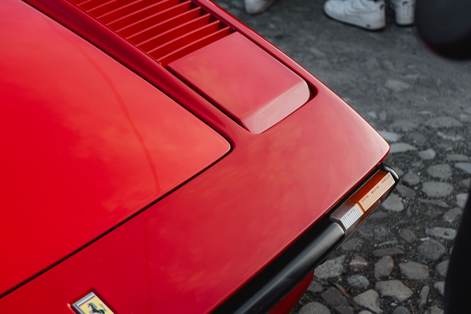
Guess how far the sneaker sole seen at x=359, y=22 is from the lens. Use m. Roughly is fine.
3.4 metres

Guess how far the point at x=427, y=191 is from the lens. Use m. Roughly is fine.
2.4 metres

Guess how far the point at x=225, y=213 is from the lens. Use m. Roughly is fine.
1.7 metres

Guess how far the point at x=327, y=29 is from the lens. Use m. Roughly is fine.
3.4 metres

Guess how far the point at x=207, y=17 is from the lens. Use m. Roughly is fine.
1.9 metres

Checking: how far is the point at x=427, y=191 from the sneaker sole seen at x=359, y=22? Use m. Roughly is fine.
1.2 metres

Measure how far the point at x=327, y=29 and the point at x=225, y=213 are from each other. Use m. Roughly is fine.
1.9 metres

